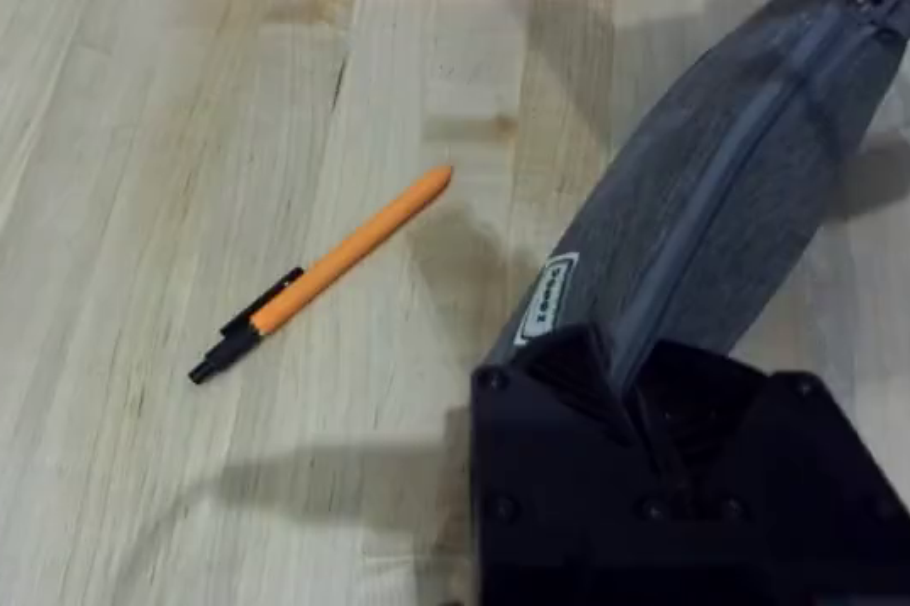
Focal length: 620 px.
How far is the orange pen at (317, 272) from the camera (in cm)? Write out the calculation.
Physical size: about 14.5 cm
Edge pixels: (190, 378), (446, 166)
Apparent size = sqrt((446 - 190)^2 + (378 - 166)^2) = 332 px
Distance = focal length * physical size / apparent size = 620 * 14.5 / 332 = 27.1 cm
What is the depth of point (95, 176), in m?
0.290
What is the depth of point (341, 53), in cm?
31.4
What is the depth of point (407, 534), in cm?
24.4
